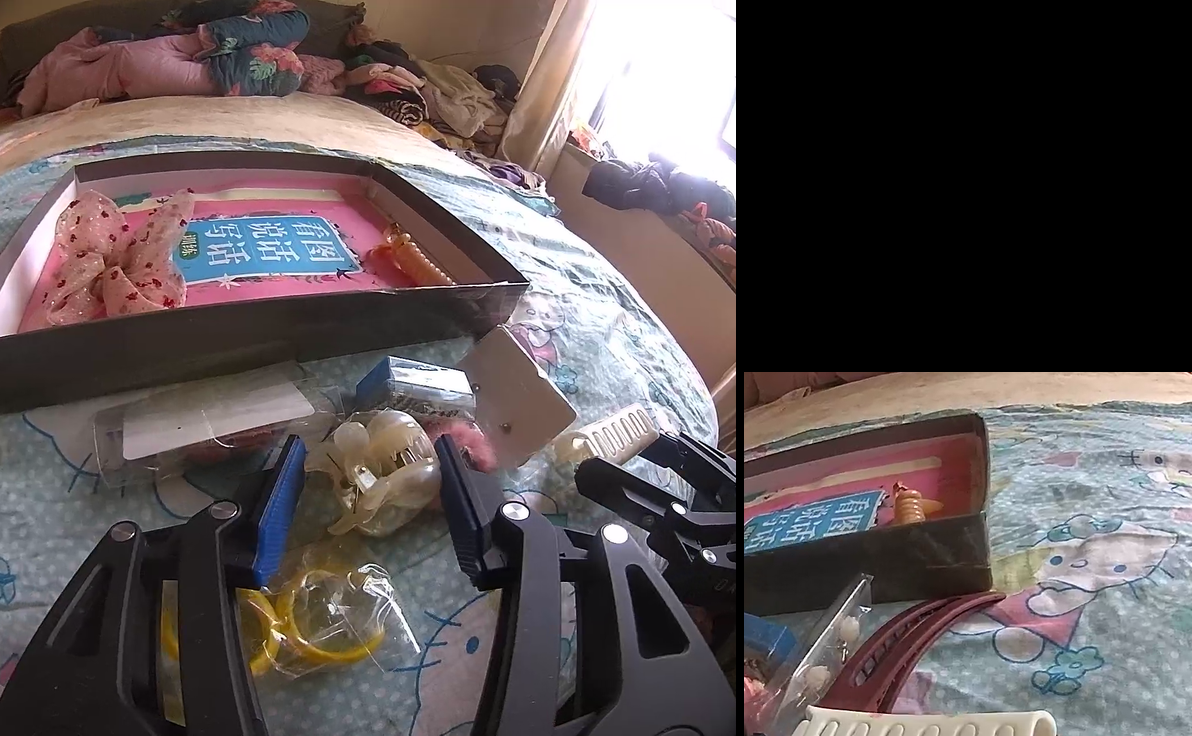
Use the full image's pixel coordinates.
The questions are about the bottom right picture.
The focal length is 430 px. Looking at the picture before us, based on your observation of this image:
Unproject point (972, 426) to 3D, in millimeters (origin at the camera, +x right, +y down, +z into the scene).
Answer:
(6, -116, 376)

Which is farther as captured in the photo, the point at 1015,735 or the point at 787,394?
the point at 787,394

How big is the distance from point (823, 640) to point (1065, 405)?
18.21 inches

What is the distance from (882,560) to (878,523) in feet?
0.318

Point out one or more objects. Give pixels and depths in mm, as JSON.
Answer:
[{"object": "maroon hairband", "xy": [922, 630], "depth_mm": 159}]

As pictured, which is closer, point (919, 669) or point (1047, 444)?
point (919, 669)

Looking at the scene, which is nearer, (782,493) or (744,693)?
(744,693)

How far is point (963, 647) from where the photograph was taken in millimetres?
175

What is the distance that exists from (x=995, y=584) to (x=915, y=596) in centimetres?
3.8

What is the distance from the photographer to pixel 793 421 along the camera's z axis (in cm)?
75.3

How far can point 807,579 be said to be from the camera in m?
0.197

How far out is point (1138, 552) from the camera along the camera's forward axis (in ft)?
0.676

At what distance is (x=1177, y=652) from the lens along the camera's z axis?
0.150 metres

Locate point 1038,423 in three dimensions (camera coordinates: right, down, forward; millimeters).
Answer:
(81, -146, 455)

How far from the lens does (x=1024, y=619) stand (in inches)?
7.14

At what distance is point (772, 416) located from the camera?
3.149ft

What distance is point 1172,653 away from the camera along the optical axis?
0.151 meters

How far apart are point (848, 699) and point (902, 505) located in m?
0.137
